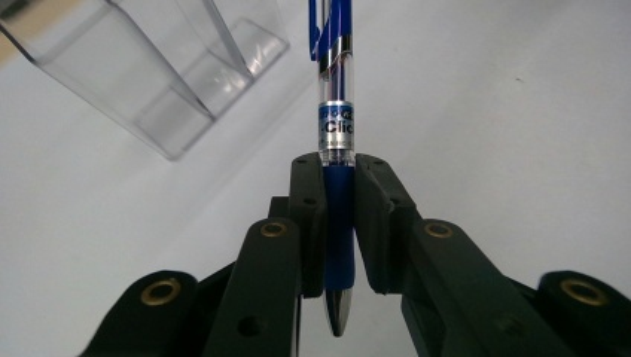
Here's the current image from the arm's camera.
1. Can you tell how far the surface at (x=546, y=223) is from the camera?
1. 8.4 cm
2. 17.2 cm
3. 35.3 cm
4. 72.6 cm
2.
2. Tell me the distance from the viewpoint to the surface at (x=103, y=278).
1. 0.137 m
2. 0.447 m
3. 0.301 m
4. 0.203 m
4.
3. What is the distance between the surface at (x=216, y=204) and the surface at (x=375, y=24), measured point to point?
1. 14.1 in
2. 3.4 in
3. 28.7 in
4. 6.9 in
4.
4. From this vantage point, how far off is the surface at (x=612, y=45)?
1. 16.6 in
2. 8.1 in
2.
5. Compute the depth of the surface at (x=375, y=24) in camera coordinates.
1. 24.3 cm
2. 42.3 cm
1.
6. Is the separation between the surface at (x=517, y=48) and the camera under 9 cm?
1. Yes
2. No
2.
